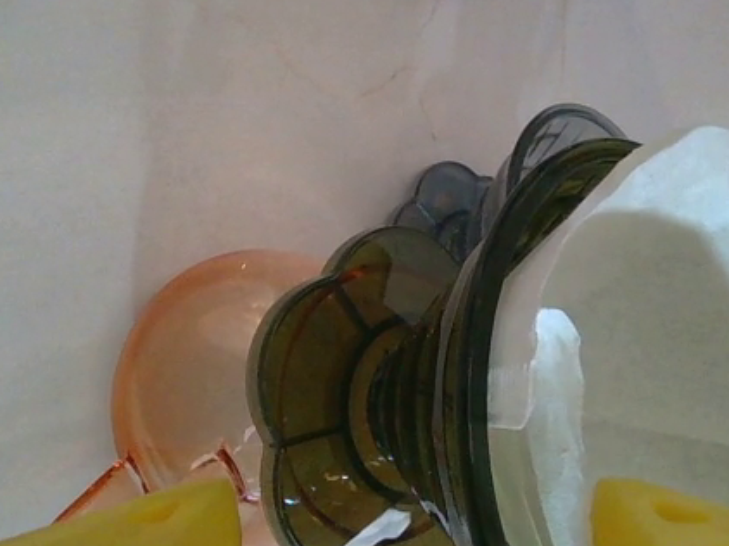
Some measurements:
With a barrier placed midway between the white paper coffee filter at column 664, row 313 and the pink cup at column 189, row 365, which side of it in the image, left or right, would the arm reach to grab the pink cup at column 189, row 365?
left
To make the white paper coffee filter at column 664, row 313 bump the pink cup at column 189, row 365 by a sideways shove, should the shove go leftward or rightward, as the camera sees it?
leftward
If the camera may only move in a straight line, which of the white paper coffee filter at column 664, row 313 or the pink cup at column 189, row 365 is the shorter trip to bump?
the white paper coffee filter
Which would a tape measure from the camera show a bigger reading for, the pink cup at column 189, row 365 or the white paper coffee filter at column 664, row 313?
the pink cup
